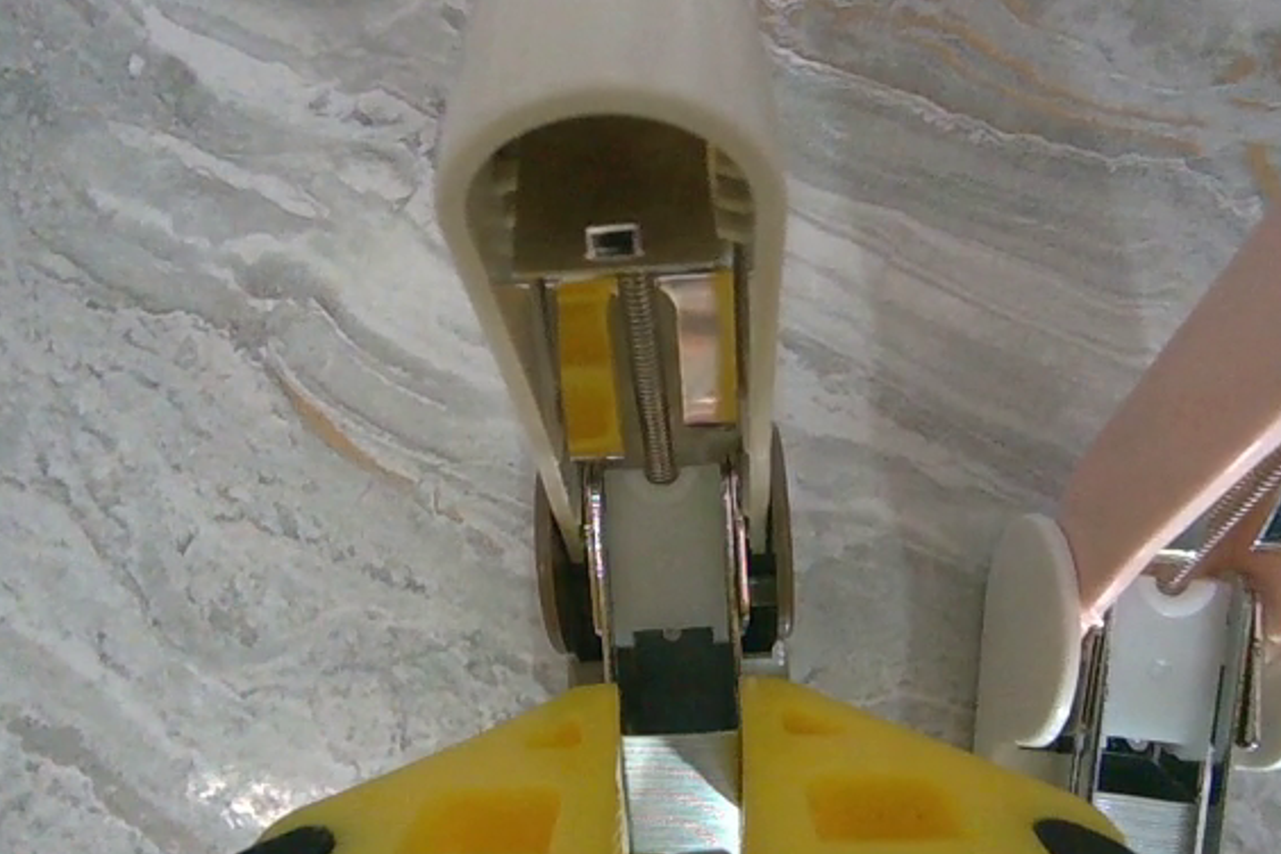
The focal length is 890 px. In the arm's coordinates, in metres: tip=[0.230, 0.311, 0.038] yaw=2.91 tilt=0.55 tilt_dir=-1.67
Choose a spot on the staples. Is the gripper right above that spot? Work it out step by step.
Staples: pixel (682, 809)
Spot straight below the gripper: (684, 724)
Gap right in the picture ≈ -0.001 m
Gap up in the picture ≈ -0.008 m
Picture right, in the arm's axes = (cos(yaw), sin(yaw)) = (cos(2.91), sin(2.91)) = (-0.973, 0.230)
Picture up, in the arm's axes = (-sin(yaw), cos(yaw)) = (-0.230, -0.973)
Move = gap right × picture right + gap up × picture up = -0.001 × (-0.973, 0.230) + (-0.008) × (-0.230, -0.973) = (0.003, 0.008) m
New position = tip + move = (0.230, 0.311) + (0.003, 0.008) = (0.233, 0.319) m
Distance to move = √(0.003² + 0.008²) = 0.009 m
Lined up (within 0.02 m)? 0.009 < 0.02, so yes
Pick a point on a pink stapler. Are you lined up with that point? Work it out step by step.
Pink stapler: pixel (1248, 371)
Spot straight below the gripper: (684, 724)
Gap right in the picture ≈ 0.043 m
Gap up in the picture ≈ 0.034 m
Picture right, in the arm's axes = (cos(yaw), sin(yaw)) = (cos(2.91), sin(2.91)) = (-0.973, 0.230)
Picture up, in the arm's axes = (-sin(yaw), cos(yaw)) = (-0.230, -0.973)
Move = gap right × picture right + gap up × picture up = 0.043 × (-0.973, 0.230) + 0.034 × (-0.230, -0.973) = (-0.050, -0.023) m
New position = tip + move = (0.230, 0.311) + (-0.050, -0.023) = (0.180, 0.288) m
Distance to move = √((-0.050)² + (-0.023)²) = 0.055 m
Lined up (within 0.02 m)? 0.055 ≥ 0.02, so no
